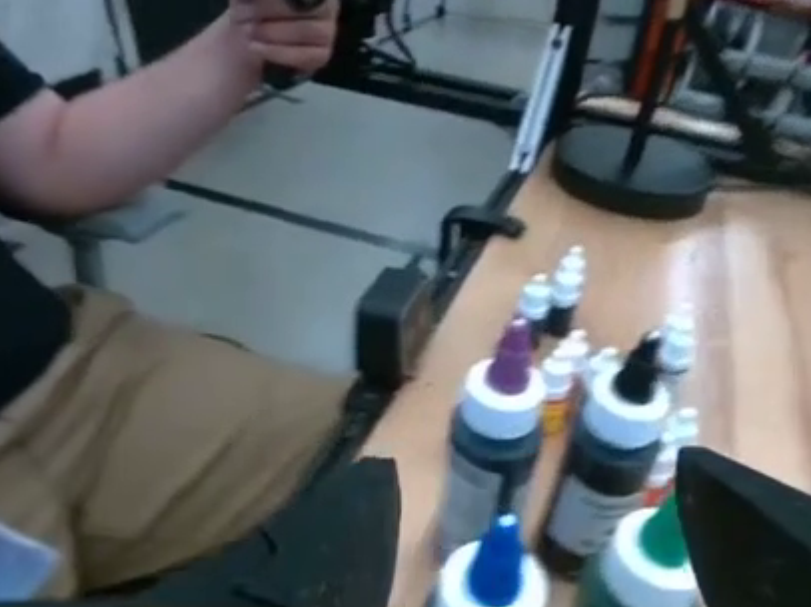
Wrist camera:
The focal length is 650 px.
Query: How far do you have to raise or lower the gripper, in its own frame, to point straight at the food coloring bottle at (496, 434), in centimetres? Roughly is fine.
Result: 5 cm down.
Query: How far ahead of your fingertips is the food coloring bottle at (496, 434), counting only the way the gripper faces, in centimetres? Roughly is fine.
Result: Around 10 cm.
